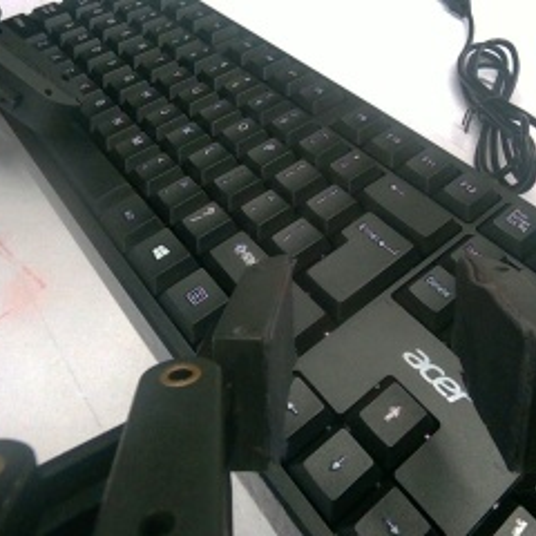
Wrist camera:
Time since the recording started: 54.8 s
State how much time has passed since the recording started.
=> 54.8 seconds have passed since the recording started.
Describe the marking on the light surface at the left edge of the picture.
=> Faint reddish smudges
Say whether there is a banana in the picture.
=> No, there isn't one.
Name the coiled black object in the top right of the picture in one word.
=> Cable
